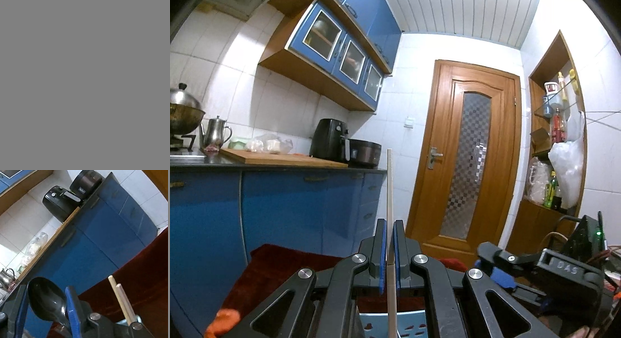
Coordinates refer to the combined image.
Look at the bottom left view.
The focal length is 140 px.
[request] So how far away from us is the surface at (65, 180) in this picture, in meters? Just the number.
[reply] 1.540
[request] Which is nearest the camera out of the surface at (73, 248) and the black spoon at pixel (48, 301)?
[reply] black spoon at pixel (48, 301)
[request] The surface at (12, 213) closer than 0.5 m to the lens? Reply YES or NO.
[reply] NO
[request] Is the surface at (77, 188) located more distant from the camera compared to the surface at (86, 333)? Reply YES or NO.
[reply] YES
[request] Say how far the black spoon at pixel (48, 301) is from the surface at (65, 180). [meters] Just the number.
[reply] 1.699
[request] Between the surface at (79, 329) and the surface at (2, 276), what's closest to the camera?
[reply] surface at (79, 329)
